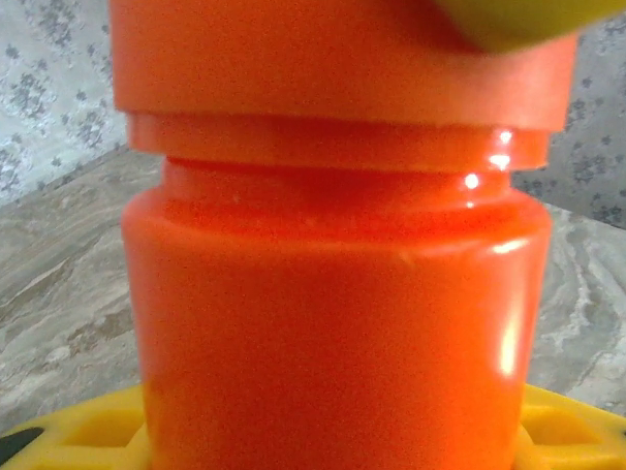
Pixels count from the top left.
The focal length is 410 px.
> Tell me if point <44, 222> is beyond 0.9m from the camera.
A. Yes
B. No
B
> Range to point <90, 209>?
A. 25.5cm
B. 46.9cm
B
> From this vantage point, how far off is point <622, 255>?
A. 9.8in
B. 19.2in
B
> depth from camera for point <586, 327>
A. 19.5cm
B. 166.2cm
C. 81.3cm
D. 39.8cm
D
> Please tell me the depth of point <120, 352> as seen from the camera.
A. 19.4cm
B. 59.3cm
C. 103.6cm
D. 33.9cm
D
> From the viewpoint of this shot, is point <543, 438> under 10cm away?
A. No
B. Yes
B
